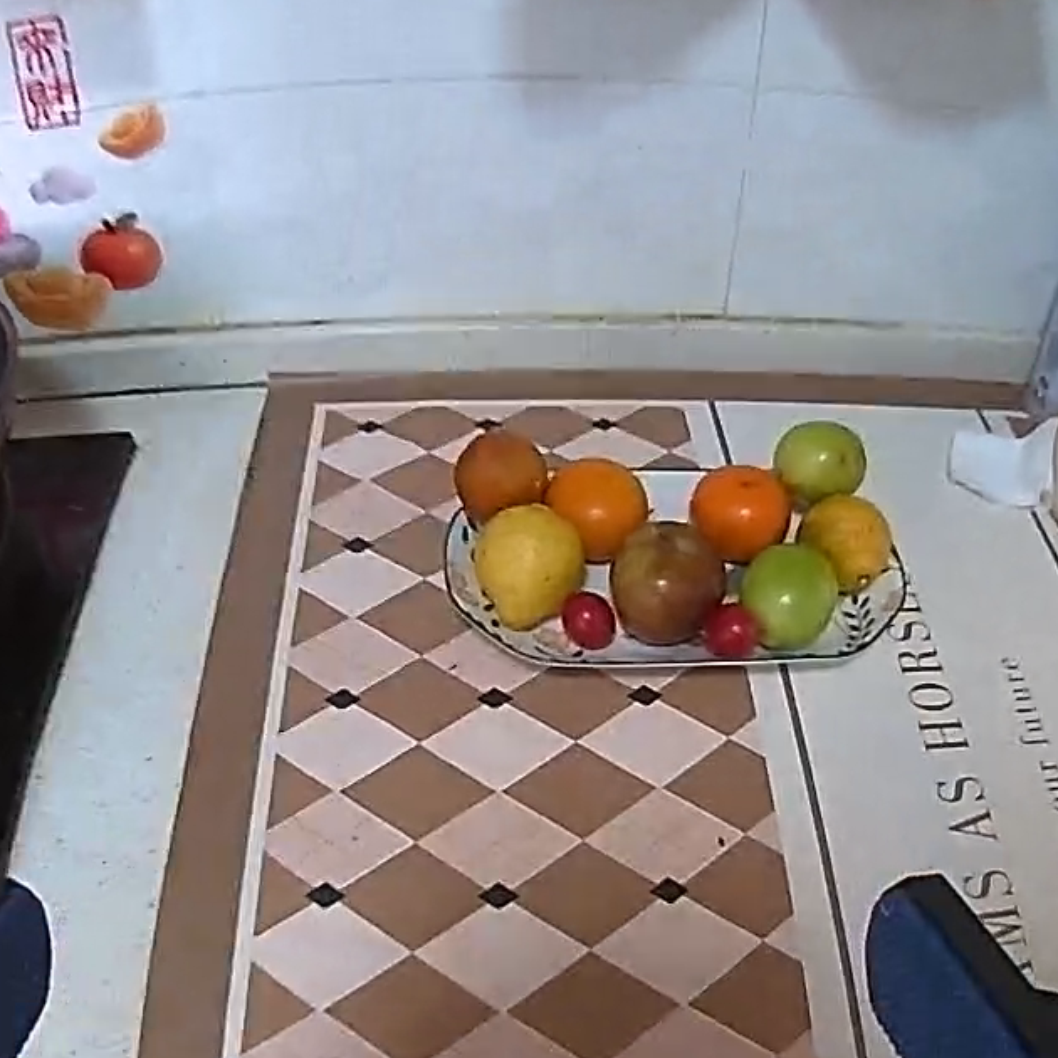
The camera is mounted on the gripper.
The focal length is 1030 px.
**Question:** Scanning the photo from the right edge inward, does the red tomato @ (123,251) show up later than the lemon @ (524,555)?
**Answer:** yes

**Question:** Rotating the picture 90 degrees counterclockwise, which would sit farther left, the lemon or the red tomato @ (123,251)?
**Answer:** the red tomato

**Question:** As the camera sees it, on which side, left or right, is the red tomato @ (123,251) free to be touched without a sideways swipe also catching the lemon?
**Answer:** left

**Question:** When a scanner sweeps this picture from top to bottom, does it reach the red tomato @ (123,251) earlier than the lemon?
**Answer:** yes

